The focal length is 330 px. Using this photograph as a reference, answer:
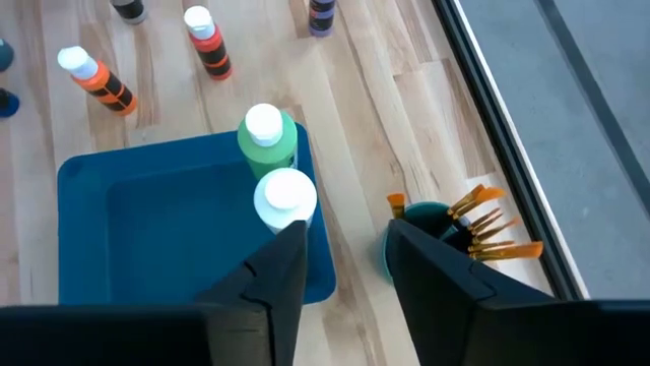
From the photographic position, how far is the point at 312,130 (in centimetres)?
42.4

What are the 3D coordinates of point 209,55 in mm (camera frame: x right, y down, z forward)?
(-132, -145, 382)

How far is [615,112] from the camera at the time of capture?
1432mm

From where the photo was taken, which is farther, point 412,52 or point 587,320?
point 412,52

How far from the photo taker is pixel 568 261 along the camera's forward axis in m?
0.38

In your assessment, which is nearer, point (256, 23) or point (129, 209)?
point (129, 209)

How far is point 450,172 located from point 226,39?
1.138 feet

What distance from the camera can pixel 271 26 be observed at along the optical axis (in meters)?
0.46

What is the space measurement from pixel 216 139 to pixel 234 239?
0.382 ft

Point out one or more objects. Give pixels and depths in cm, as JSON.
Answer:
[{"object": "white-capped bottle", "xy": [286, 198], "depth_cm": 23.4}, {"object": "light-green bottle", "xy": [269, 137], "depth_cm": 24.8}]

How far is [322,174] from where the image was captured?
0.41 meters

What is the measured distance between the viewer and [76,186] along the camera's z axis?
13.41 inches

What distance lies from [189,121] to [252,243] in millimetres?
175

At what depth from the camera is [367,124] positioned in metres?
0.43

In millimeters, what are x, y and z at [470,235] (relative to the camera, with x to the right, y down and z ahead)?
(123, 46, 277)

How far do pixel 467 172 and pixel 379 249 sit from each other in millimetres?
153

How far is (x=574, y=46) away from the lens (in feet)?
4.96

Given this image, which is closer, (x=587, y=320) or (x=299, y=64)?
(x=587, y=320)
